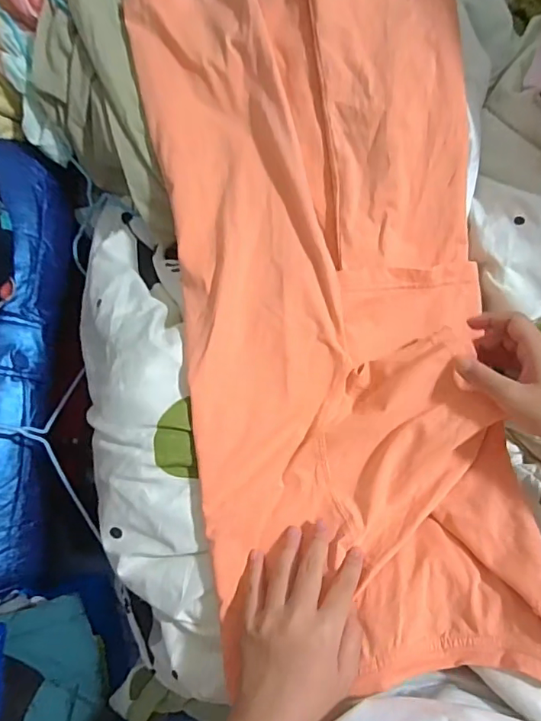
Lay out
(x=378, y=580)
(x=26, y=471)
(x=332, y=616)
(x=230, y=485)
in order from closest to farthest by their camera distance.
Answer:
(x=332, y=616) → (x=378, y=580) → (x=230, y=485) → (x=26, y=471)

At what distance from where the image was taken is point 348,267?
45.1 centimetres

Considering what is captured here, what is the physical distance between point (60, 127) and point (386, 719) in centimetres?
61.7

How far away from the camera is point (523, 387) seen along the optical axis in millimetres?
350

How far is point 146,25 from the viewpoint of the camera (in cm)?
53.5

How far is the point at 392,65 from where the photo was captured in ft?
1.53

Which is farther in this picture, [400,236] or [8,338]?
[8,338]

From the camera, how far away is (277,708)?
27.8cm

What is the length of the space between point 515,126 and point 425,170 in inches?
4.20

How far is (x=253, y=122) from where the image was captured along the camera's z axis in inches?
20.11

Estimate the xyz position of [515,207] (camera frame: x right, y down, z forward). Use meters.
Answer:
(0.228, -0.136, 0.459)

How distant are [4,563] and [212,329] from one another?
33.3 cm

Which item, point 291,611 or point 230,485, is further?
point 230,485

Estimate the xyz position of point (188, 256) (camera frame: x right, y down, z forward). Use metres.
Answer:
(-0.066, -0.083, 0.468)

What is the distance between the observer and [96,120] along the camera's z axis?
55.4cm

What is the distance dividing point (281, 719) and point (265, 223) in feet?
1.30

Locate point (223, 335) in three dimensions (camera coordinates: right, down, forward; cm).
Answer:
(-3.5, -1.5, 42.2)

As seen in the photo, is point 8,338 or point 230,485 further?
point 8,338

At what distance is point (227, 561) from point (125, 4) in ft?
1.68

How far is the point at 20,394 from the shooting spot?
540 mm

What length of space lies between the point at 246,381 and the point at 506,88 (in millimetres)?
367

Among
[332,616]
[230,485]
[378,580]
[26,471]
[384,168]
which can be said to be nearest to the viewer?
[332,616]

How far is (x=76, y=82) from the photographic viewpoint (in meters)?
0.56
